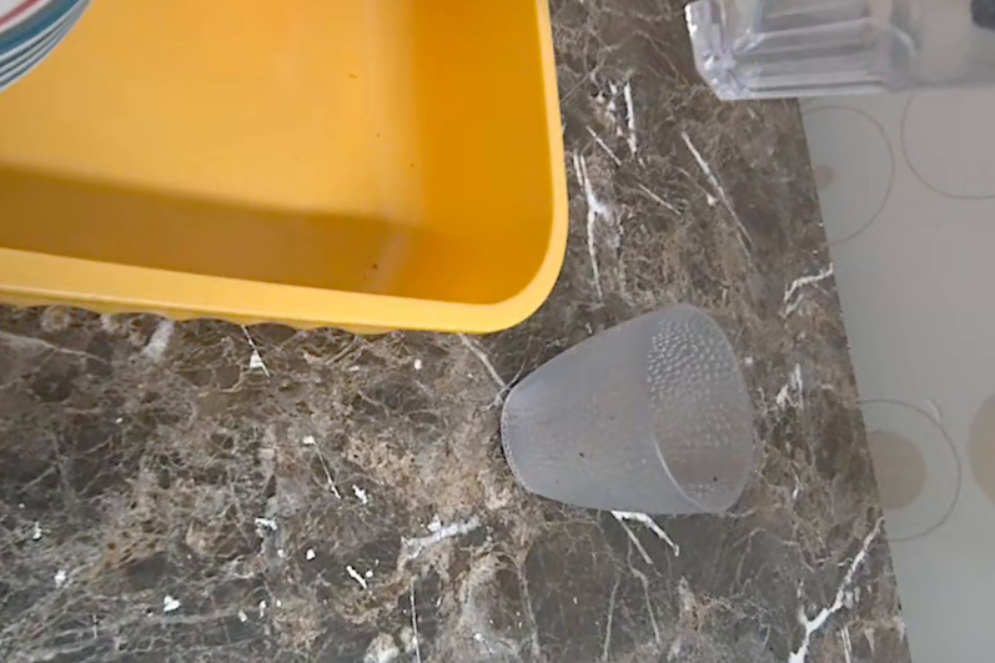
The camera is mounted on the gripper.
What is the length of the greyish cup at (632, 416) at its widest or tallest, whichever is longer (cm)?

9.9 centimeters.

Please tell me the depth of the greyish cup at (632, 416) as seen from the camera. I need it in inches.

11.6 inches.

